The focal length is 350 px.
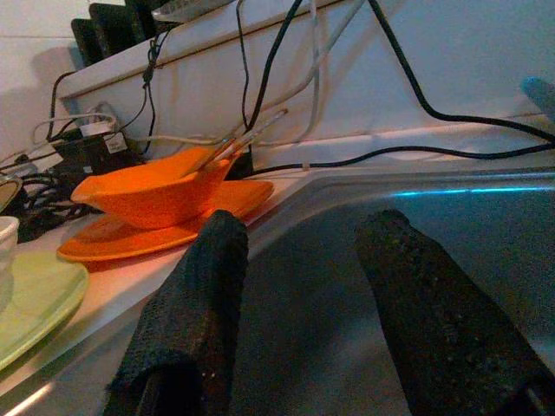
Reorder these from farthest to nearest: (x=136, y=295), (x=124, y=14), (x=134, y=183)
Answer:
(x=124, y=14) > (x=134, y=183) > (x=136, y=295)

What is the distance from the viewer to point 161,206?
32.8 cm

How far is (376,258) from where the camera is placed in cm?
8.8

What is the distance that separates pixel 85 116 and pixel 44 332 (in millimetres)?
618

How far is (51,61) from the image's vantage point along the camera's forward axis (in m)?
0.738

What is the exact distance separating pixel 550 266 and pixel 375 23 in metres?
0.284

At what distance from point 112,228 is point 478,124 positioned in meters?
0.400

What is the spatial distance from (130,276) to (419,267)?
0.840 feet

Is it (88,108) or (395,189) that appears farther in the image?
(88,108)

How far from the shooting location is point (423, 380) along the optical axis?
64 millimetres

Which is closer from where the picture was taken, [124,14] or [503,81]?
[503,81]

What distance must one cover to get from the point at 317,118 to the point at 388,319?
1.318ft

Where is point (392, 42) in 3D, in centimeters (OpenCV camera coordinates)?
(10.2, -14.2, 30.6)

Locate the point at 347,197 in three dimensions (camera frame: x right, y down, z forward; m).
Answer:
(0.071, -0.006, 0.350)

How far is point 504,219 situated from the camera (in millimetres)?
290

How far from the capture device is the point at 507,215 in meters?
0.289

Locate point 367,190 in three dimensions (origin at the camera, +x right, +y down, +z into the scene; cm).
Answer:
(9.2, -1.3, 35.3)

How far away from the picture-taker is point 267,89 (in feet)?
1.532

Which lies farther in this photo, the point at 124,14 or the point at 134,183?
the point at 124,14

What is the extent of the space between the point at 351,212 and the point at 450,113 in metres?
0.154

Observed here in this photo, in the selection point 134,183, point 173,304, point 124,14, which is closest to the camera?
point 173,304

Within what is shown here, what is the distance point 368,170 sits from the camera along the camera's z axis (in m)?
0.403

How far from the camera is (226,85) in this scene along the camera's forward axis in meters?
0.499
